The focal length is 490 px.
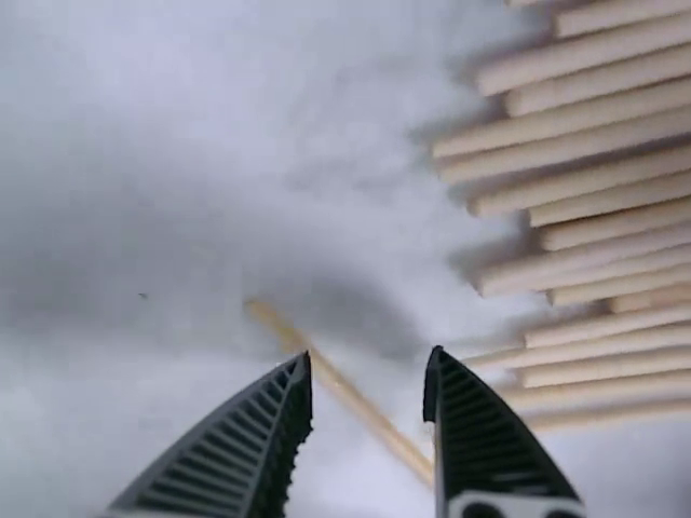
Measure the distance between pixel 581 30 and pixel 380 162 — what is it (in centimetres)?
4.4

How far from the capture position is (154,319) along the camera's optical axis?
12.8 centimetres

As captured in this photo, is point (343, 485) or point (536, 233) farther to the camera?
point (343, 485)

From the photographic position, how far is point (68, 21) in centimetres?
8.8

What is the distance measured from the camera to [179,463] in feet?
0.297

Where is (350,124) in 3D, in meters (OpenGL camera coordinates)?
(0.003, 0.026, -0.100)

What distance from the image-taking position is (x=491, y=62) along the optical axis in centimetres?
9.4

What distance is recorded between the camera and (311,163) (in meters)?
0.105

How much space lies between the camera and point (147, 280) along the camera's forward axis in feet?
0.397

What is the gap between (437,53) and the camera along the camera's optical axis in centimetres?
9.3

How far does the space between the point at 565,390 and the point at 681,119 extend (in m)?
0.080

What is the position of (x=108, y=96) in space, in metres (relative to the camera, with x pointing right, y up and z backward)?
(-0.044, 0.031, -0.096)

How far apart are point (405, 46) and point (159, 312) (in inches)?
3.42

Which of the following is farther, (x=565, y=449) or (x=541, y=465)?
(x=565, y=449)

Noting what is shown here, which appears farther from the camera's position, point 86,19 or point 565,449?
point 565,449

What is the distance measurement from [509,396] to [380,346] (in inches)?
1.68

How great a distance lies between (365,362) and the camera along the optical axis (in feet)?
0.461
